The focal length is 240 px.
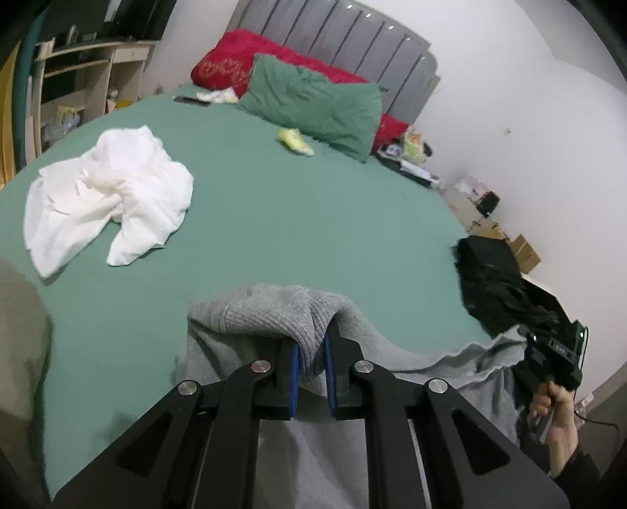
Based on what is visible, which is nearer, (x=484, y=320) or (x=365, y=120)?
(x=484, y=320)

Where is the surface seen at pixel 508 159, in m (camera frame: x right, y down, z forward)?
(2.033, -1.045, 1.746)

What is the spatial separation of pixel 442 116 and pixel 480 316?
1.759 m

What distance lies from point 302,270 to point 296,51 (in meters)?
1.533

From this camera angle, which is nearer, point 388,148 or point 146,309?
point 146,309

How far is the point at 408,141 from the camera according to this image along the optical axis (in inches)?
47.55

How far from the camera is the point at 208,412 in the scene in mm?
60

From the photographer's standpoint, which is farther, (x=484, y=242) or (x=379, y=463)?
(x=484, y=242)

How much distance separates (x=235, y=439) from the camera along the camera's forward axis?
0.046 metres

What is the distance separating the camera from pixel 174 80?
1.160 m

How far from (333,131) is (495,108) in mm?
1810

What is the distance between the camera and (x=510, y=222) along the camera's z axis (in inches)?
69.47

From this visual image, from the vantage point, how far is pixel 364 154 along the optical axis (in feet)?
3.211

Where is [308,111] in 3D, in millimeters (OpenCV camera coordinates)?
(-18, -636, 902)

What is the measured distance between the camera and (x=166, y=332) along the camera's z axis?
26.3 cm

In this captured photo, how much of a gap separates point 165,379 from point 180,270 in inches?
6.46

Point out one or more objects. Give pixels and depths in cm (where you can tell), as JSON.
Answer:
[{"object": "green bed", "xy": [274, 219]}, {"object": "black garment", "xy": [490, 274], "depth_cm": 59.8}, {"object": "crumpled white garment", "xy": [106, 195]}, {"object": "green pillow", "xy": [313, 101], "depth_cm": 89.1}]

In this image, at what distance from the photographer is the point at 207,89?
947 millimetres
